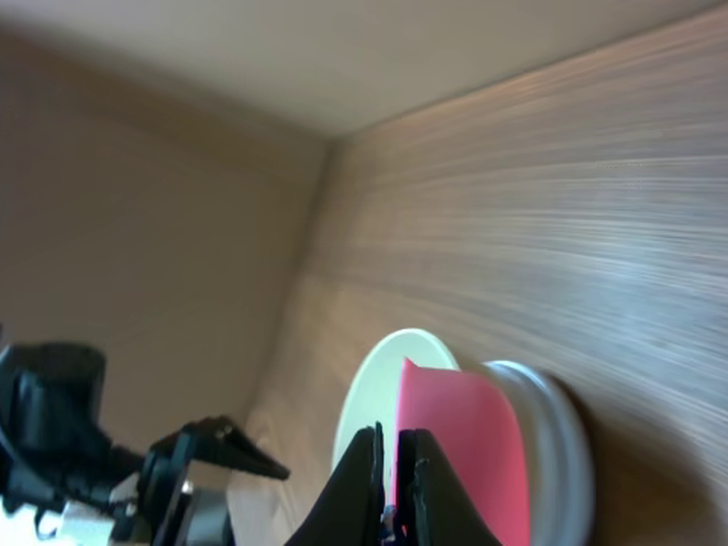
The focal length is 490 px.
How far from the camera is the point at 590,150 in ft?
1.15

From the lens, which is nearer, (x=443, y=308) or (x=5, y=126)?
(x=443, y=308)

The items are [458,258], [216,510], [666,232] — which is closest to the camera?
[666,232]

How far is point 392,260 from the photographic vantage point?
2.015 ft

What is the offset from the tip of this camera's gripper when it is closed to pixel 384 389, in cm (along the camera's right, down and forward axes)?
(1.0, 5.3, 27.7)

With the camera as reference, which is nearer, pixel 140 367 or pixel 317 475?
pixel 317 475

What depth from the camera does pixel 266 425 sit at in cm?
93.3

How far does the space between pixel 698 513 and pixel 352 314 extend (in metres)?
0.49

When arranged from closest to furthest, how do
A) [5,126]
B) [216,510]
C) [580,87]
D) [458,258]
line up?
[580,87] < [458,258] < [5,126] < [216,510]

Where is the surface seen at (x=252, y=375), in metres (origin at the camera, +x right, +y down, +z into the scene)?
(-0.225, 0.209, 1.022)

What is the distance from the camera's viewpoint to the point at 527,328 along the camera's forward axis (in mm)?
365

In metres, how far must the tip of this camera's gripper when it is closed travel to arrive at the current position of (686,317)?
0.23

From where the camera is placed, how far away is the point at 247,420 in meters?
1.03

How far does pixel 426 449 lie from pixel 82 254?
3.165 feet

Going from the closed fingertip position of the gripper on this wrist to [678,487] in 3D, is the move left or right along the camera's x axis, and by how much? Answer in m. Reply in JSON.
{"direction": "right", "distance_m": 0.154}

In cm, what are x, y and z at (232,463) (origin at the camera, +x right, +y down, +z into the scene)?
(-9.7, 14.2, 37.2)

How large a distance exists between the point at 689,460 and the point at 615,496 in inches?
1.98

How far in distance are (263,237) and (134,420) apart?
42.4 cm

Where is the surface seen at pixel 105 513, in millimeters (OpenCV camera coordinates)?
(-169, 158, 333)

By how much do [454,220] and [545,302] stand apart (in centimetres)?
17.1

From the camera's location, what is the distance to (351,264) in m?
0.74

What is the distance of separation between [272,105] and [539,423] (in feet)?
2.54

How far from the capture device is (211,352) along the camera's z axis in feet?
3.25

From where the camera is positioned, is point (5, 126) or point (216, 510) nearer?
point (5, 126)

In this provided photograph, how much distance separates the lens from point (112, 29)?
75.1cm

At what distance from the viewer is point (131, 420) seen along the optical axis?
3.139 feet

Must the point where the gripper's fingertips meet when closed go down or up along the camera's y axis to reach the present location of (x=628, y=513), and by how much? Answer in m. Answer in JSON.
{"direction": "down", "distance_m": 0.097}
